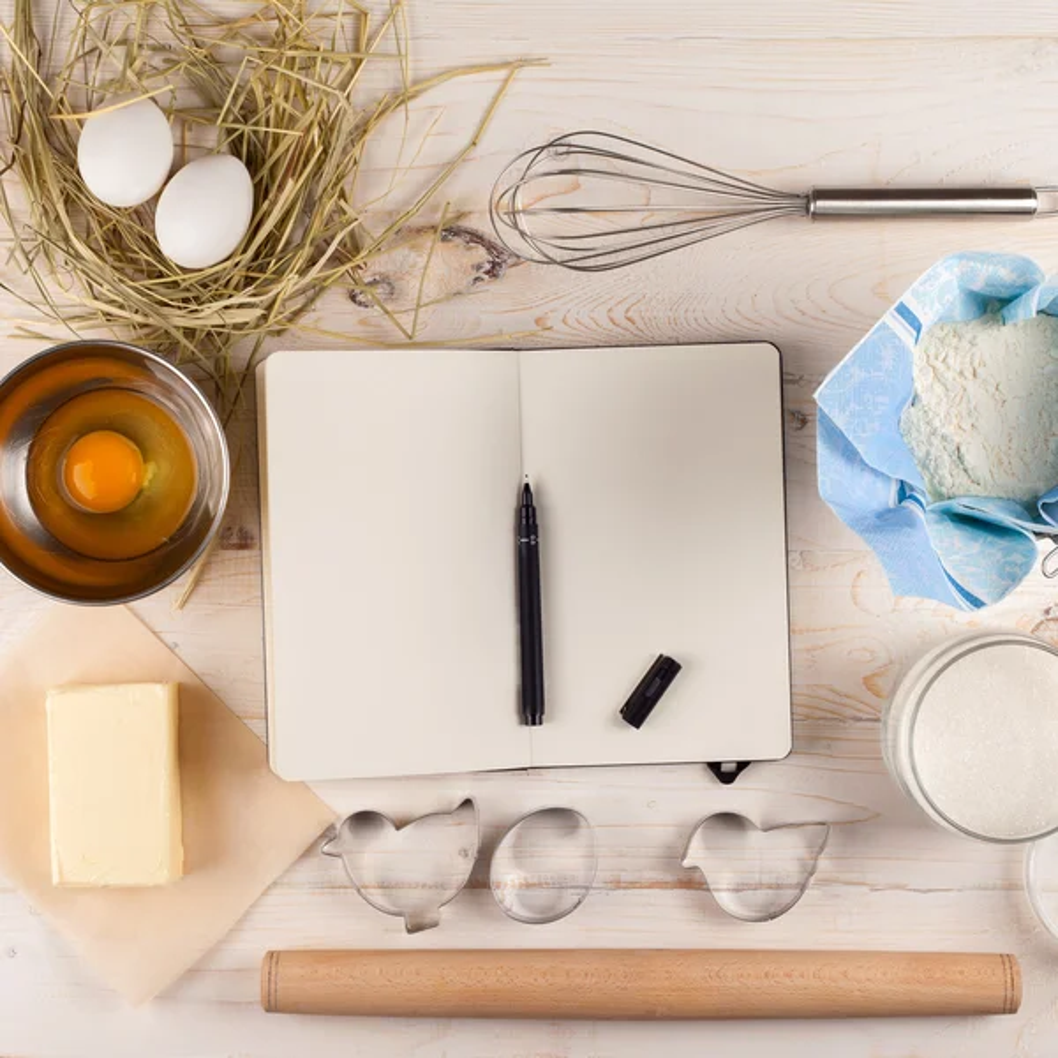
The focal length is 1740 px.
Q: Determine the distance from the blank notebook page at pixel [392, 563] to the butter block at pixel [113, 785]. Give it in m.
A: 0.173
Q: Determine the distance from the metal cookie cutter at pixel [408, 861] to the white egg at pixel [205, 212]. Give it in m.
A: 0.333
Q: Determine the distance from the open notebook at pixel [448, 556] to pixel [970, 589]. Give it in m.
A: 0.254
